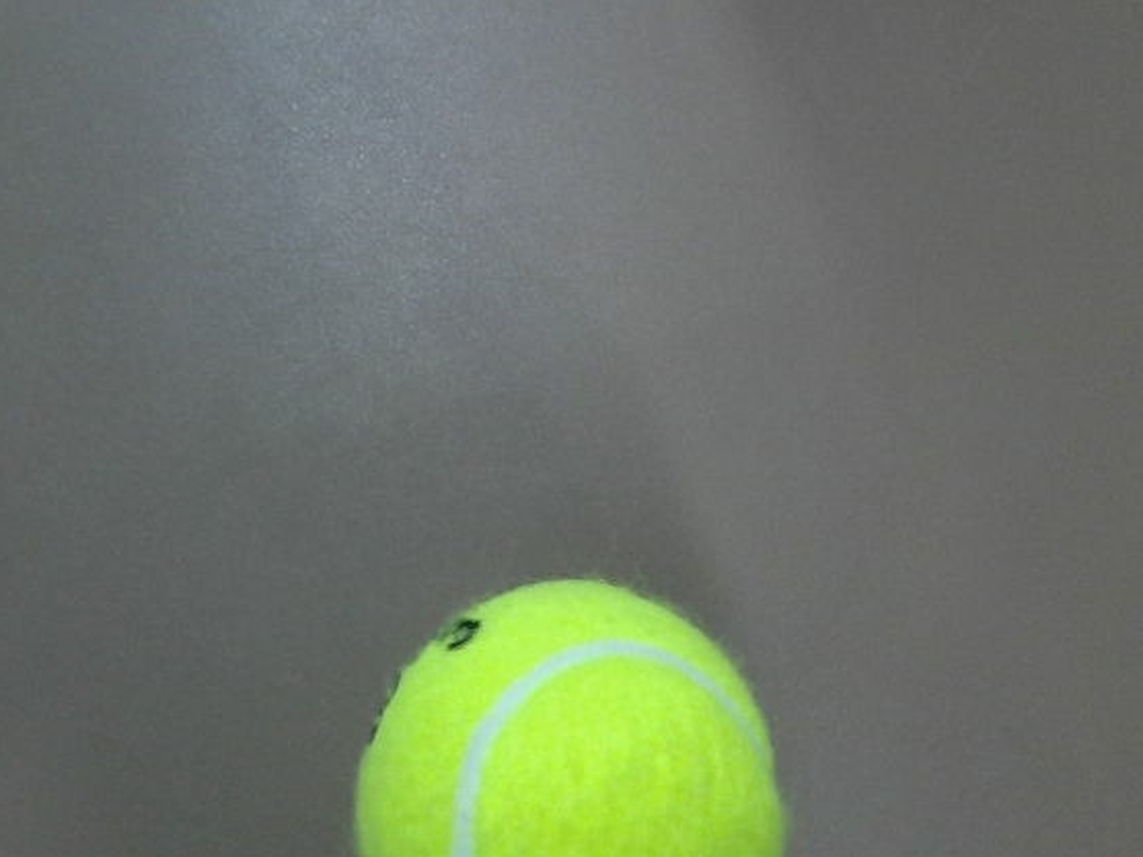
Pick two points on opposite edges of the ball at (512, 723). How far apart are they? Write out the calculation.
True size ≈ 5.8 cm
Opposite edges: (377, 723), (763, 723)
Size in pixels = 763 − 377 = 386 px
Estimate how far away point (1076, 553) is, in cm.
20.7
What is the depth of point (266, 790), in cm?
18.5
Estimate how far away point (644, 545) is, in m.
0.200
